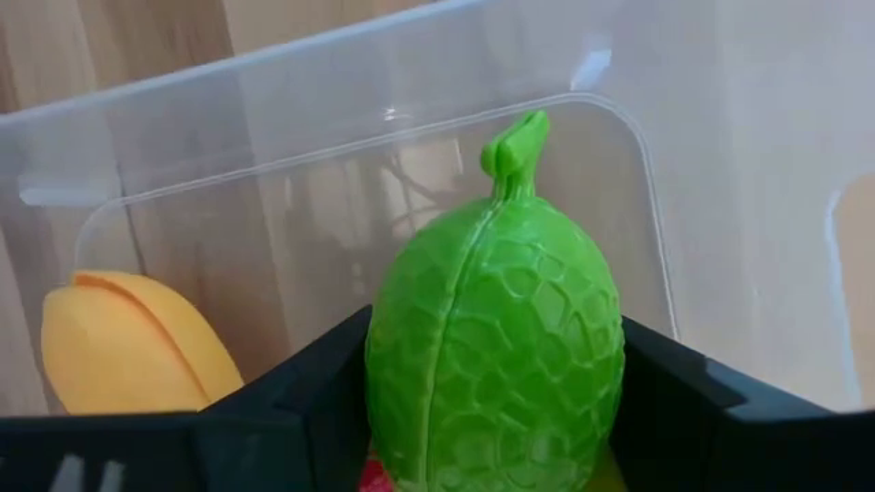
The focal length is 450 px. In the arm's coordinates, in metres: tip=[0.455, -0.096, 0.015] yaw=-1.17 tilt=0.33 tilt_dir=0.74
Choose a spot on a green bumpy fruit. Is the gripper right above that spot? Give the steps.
Green bumpy fruit: pixel (495, 362)
Going straight down, the gripper lands at: (484, 323)
Gap right in the picture ≈ 0.002 m
Gap up in the picture ≈ 0.002 m
Picture right, in the arm's axes = (cos(yaw), sin(yaw)) = (cos(-1.17), sin(-1.17)) = (0.390, -0.921)
Picture up, in the arm's axes = (-sin(yaw), cos(yaw)) = (0.921, 0.390)
Move = gap right × picture right + gap up × picture up = 0.002 × (0.390, -0.921) + 0.002 × (0.921, 0.390) = (0.003, -0.001) m
New position = tip + move = (0.455, -0.096) + (0.003, -0.001) = (0.458, -0.097) m
Length of the move = √(0.003² + (-0.001)²) = 0.003 m
Lined up (within 0.02 m)? 0.003 < 0.02, so yes
